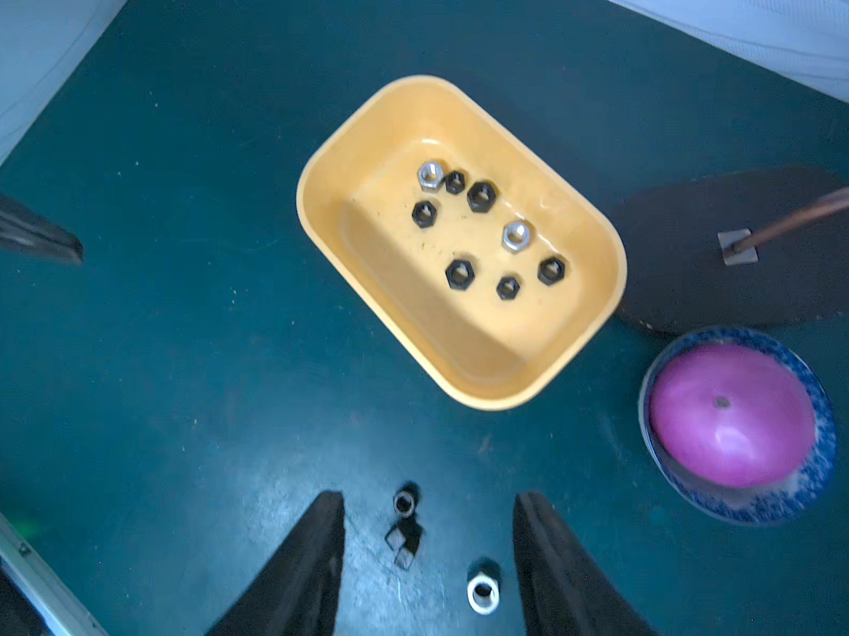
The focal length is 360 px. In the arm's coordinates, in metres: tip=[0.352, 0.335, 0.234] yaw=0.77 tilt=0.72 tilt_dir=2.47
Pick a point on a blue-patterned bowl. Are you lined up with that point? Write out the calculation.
Blue-patterned bowl: pixel (765, 504)
Going straight down, the gripper lands at: (447, 443)
Error right in the image ≈ 0.206 m
Error up in the image ≈ -0.028 m
Image right, in the arm's axes = (cos(yaw), sin(yaw)) = (cos(0.77), sin(0.77)) = (0.718, 0.696)
Image up, in the arm's axes = (-sin(yaw), cos(yaw)) = (-0.696, 0.718)
Move = error right × image right + error up × image up = 0.206 × (0.718, 0.696) + (-0.028) × (-0.696, 0.718) = (0.167, 0.123) m
Goal = tip + move = (0.352, 0.335) + (0.167, 0.123) = (0.519, 0.458) m
Distance to move = √(0.167² + 0.123²) = 0.207 m
Lined up (within 0.02 m)? 0.207 ≥ 0.02, so no
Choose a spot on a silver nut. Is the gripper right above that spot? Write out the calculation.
Silver nut: pixel (429, 173)
Going straight down, the gripper lands at: (447, 443)
Error right in the image ≈ -0.014 m
Error up in the image ≈ 0.231 m
Image right, in the arm's axes = (cos(yaw), sin(yaw)) = (cos(0.77), sin(0.77)) = (0.718, 0.696)
Image up, in the arm's axes = (-sin(yaw), cos(yaw)) = (-0.696, 0.718)
Move = error right × image right + error up × image up = -0.014 × (0.718, 0.696) + 0.231 × (-0.696, 0.718) = (-0.171, 0.156) m
Goal = tip + move = (0.352, 0.335) + (-0.171, 0.156) = (0.181, 0.491) m
Distance to move = √((-0.171)² + 0.156²) = 0.231 m
Lined up (within 0.02 m)? 0.231 ≥ 0.02, so no
